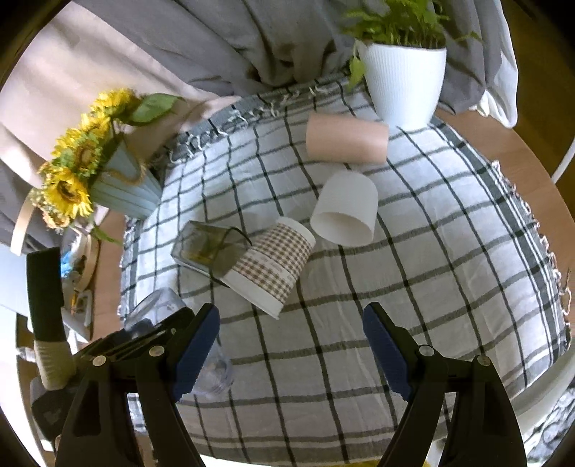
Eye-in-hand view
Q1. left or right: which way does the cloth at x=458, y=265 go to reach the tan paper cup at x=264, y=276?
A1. left

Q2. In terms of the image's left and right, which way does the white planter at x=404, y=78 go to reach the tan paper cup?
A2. left

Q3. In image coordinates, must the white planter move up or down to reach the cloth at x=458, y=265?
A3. down

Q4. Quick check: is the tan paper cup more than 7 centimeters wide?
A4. no

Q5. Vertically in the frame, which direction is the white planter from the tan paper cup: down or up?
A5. up

